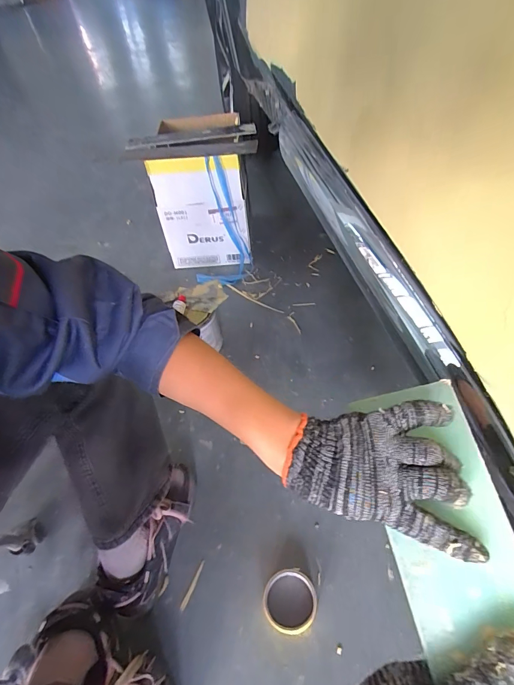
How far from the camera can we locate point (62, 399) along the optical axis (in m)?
0.476

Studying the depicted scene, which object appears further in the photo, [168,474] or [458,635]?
[168,474]

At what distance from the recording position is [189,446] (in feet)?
2.679

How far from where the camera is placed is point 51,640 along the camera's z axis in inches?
19.25

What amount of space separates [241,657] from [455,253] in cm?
92.8

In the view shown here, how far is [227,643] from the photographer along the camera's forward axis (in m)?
0.577

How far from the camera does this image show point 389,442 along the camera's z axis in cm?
29.9

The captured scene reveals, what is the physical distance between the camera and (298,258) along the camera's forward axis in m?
1.259

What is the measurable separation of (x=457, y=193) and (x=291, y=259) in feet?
1.902

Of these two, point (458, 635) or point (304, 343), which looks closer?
point (458, 635)

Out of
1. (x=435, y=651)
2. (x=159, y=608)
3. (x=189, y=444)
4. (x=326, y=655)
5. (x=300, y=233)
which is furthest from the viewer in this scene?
(x=300, y=233)

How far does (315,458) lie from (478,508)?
140 millimetres

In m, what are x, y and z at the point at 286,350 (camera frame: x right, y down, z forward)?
(0.079, 0.022, 0.957)

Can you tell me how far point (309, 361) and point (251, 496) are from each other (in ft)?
1.150

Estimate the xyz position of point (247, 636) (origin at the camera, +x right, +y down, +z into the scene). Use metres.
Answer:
(-0.015, 0.477, 0.581)

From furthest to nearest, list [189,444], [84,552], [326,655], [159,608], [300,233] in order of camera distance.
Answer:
[300,233], [189,444], [84,552], [159,608], [326,655]

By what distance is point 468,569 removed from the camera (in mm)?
285

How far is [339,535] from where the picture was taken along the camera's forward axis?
2.220ft

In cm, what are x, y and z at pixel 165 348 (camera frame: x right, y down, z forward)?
(-9.1, 0.6, 35.4)

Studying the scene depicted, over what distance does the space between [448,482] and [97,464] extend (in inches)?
17.55

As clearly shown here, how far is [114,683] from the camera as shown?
473 millimetres

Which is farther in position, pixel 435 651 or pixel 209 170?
pixel 209 170

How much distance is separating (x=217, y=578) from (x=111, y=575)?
0.612ft
